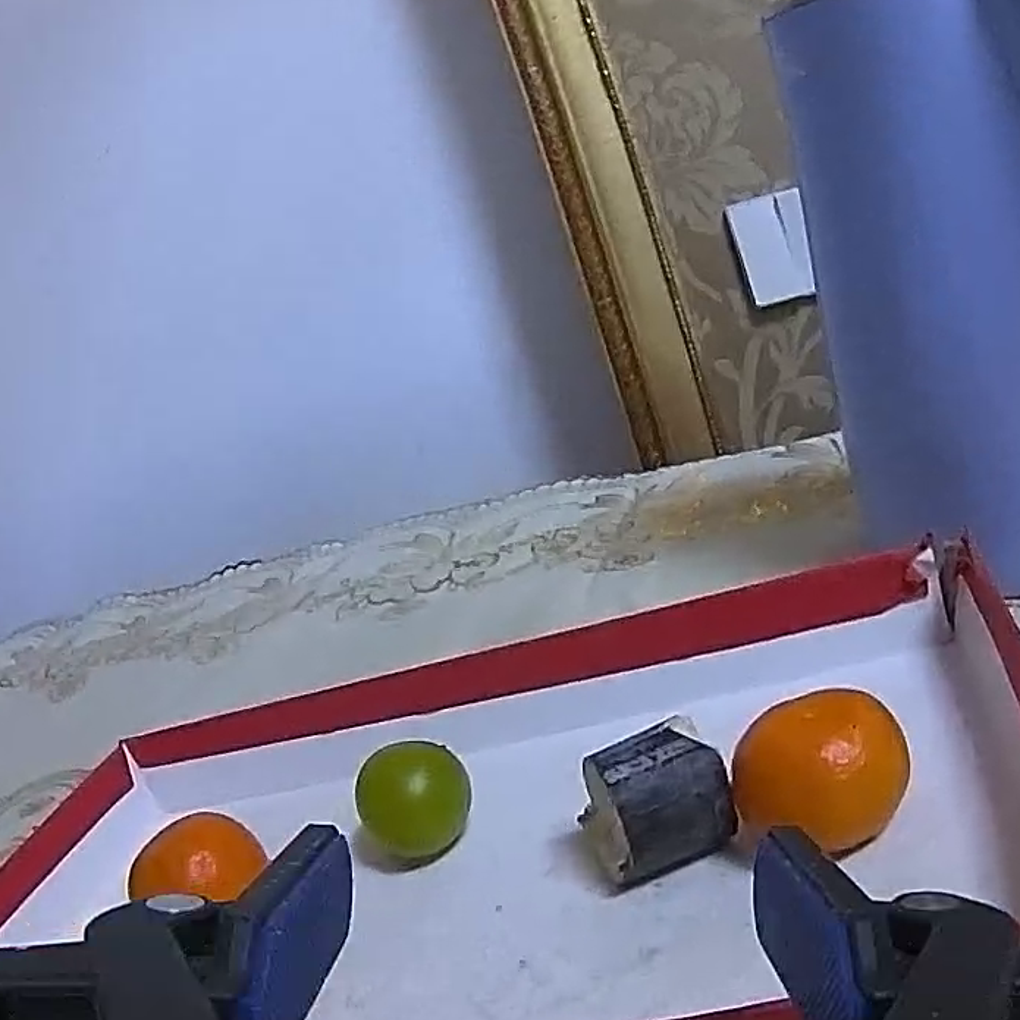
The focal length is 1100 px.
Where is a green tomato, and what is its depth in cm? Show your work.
Position in the image: (416, 784)
Edge pixels: (412, 741), (412, 860)
Apparent size = 860 − 741 = 119 px
Physical size ≈ 3.5 cm
Distance = focal length × physical size ÷ apparent size = 1100 × 3.5 ÷ 119 = 32.4 cm
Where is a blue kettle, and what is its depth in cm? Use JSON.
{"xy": [1019, 333], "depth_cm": 33.5}
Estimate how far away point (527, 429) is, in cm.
102.6
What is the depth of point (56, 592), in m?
1.097
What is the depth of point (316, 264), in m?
0.988
